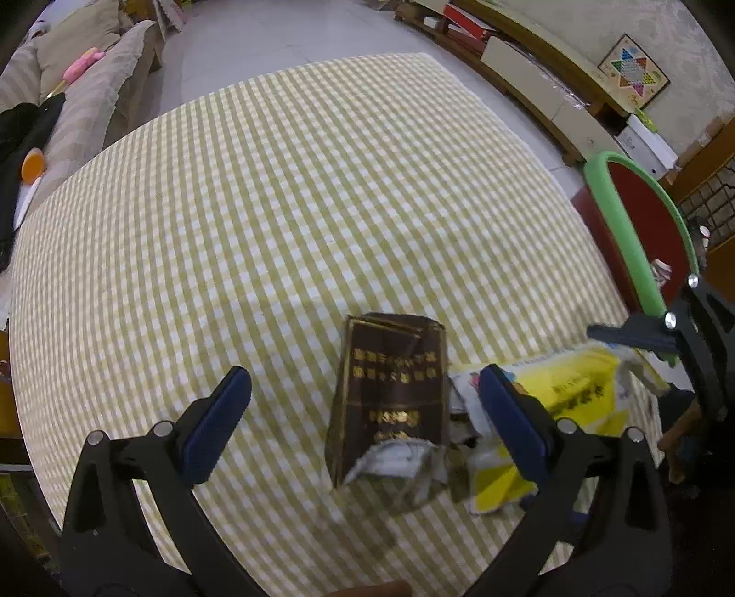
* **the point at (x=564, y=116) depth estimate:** 760 mm
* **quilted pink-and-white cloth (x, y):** Not in this picture
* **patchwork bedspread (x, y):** No patchwork bedspread in view
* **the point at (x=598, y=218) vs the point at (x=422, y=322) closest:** The point at (x=422, y=322)
